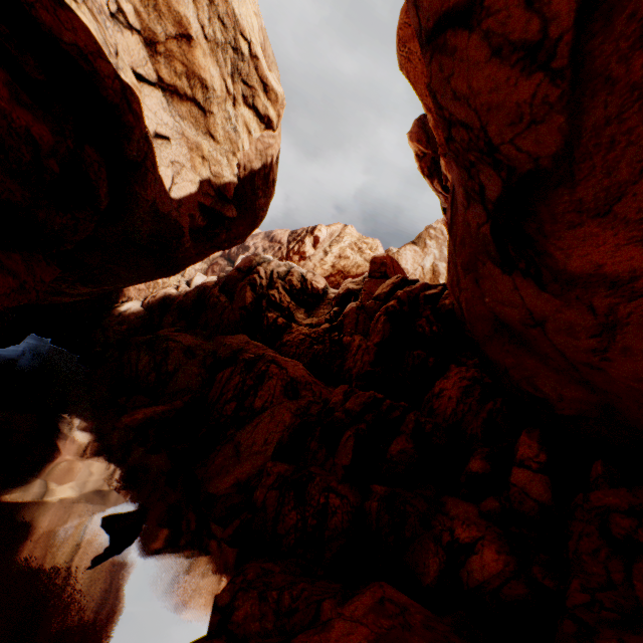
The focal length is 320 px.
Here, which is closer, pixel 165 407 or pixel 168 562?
pixel 168 562

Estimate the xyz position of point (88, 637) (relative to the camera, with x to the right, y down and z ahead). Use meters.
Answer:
(-5.65, 7.67, 7.81)

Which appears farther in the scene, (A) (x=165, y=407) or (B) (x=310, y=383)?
(A) (x=165, y=407)

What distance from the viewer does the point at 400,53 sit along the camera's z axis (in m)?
13.1

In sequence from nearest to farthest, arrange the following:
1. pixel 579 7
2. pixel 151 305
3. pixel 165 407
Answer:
pixel 579 7
pixel 165 407
pixel 151 305

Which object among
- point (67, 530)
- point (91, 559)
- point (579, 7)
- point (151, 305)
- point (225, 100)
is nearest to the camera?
point (579, 7)

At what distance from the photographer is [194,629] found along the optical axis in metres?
8.86

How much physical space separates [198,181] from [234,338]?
15.7 meters

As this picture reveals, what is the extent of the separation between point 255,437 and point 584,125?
18660mm

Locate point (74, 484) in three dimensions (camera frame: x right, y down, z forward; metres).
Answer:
(-10.26, 6.79, 13.37)

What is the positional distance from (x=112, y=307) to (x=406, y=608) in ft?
123

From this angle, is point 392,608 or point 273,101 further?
point 273,101

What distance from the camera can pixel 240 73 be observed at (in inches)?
661

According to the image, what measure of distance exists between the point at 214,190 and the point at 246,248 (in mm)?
23407

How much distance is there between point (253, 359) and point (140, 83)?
53.9 ft

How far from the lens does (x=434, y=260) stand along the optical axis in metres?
46.5

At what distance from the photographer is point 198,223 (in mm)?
18484

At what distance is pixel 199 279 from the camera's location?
40094 mm

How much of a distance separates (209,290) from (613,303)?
35.2 meters

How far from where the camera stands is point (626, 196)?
452cm

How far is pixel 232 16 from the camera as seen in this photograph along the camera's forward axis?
48.6 ft

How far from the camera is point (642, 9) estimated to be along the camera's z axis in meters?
3.30

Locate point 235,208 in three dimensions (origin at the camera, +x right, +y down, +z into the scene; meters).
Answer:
(-5.71, -7.51, 21.38)
